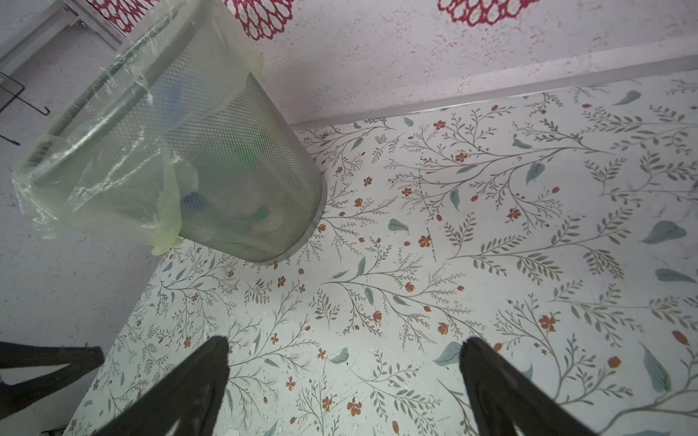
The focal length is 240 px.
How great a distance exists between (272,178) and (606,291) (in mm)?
382

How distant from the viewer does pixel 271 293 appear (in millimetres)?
406

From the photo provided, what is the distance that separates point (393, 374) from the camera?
277 millimetres

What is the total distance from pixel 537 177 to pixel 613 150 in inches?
3.04

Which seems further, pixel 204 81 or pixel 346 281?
pixel 346 281

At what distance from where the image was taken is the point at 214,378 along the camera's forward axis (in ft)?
0.280

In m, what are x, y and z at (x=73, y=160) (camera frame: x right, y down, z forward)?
(-0.217, -0.039, 0.194)

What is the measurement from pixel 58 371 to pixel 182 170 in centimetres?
17.2

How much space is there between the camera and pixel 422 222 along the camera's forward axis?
0.345m

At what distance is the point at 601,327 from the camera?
22.2 centimetres

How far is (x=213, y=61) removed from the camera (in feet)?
0.792

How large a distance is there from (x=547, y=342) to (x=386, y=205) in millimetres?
237

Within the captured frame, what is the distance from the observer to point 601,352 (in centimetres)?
21.5

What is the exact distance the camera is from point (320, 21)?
41.5 centimetres

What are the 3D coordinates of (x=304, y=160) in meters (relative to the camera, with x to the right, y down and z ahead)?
(-0.067, -0.080, 0.393)

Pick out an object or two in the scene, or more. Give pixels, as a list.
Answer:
- mesh bin (226, 169)

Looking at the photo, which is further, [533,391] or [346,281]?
[346,281]

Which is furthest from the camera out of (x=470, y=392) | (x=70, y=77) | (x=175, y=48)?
(x=70, y=77)
